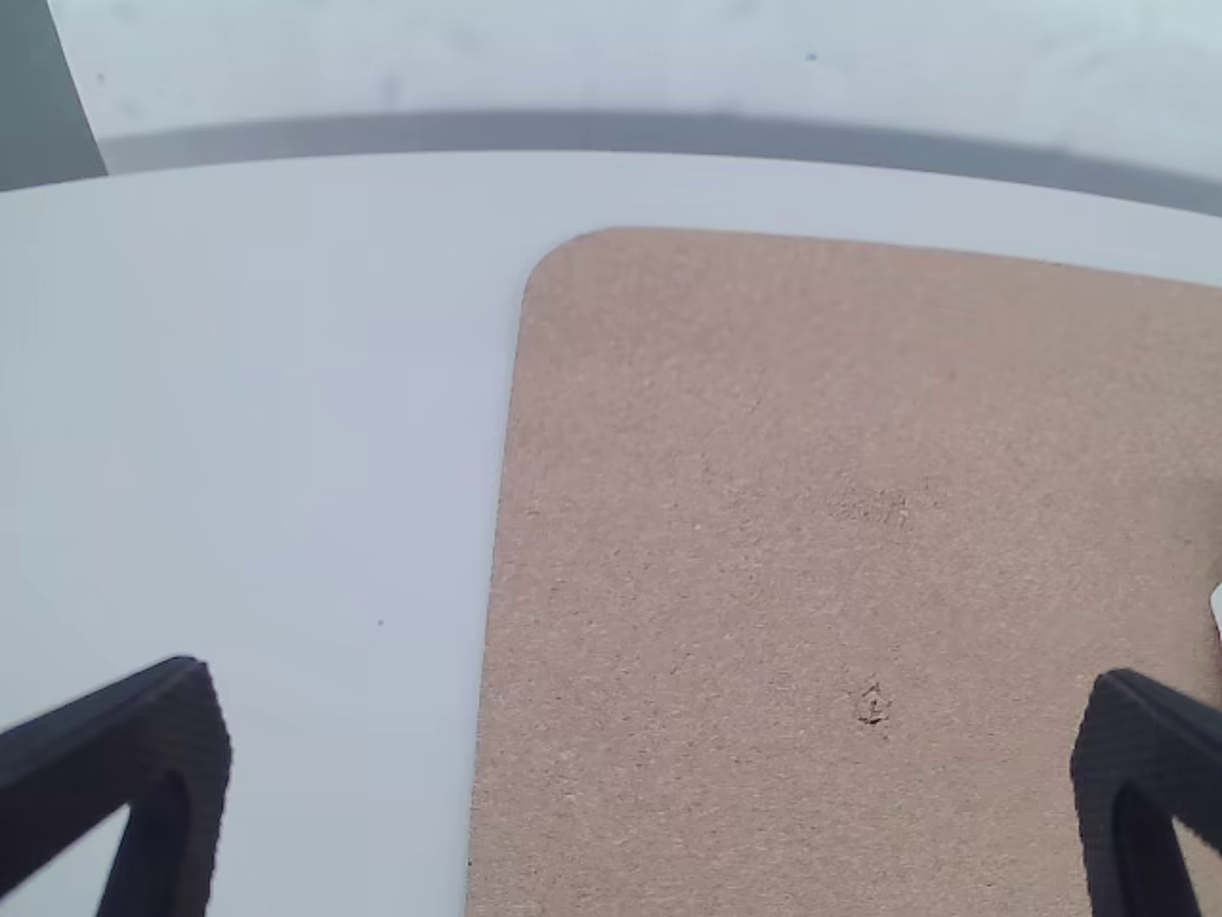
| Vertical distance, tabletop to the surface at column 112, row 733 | 235 millimeters. |
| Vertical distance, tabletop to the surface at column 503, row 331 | 0 millimeters. |
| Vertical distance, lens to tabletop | 311 millimeters. |
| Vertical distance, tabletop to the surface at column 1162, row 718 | 232 millimeters. |
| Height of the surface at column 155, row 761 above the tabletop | 227 millimeters. |
